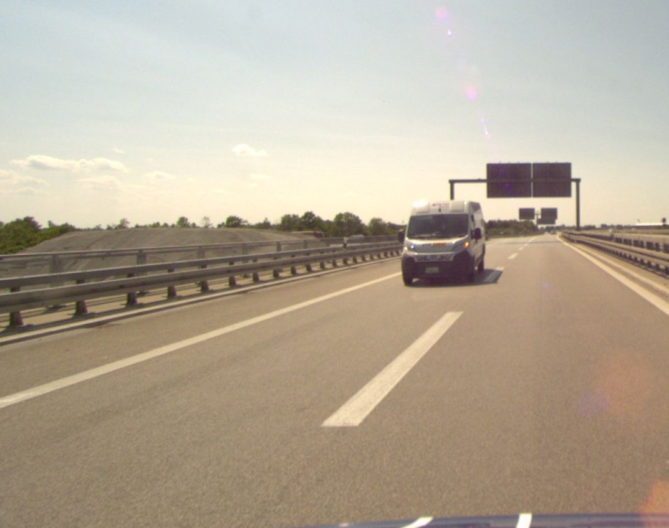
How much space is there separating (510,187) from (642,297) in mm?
55142

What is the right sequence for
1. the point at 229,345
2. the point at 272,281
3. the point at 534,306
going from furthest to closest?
the point at 272,281 → the point at 534,306 → the point at 229,345

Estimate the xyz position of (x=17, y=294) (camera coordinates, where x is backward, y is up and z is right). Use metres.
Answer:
(-11.73, -0.46, -4.88)

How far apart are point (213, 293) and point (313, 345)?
8316 mm

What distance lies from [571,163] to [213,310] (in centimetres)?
5634

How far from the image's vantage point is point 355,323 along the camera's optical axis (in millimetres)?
10810

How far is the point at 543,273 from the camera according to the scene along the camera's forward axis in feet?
59.3

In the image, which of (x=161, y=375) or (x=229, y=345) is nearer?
(x=161, y=375)

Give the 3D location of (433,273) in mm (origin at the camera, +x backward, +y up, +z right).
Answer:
(-15642, -274, 2732)

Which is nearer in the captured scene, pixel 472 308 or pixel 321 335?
pixel 321 335

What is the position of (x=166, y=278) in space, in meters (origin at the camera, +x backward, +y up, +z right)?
(-17.07, -0.32, -3.95)

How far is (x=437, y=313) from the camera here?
1120 cm

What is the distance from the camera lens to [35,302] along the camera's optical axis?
461 inches

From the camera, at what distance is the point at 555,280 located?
51.8 feet

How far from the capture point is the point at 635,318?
28.9ft

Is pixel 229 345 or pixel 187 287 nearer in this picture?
pixel 229 345

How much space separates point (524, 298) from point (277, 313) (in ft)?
17.3

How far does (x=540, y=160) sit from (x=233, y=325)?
57525 mm

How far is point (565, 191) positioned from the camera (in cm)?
6120

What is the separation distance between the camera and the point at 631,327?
8.08m

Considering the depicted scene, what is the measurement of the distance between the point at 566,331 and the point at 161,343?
642cm

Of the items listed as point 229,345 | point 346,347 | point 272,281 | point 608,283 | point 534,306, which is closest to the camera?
point 346,347

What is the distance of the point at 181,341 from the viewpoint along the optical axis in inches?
413
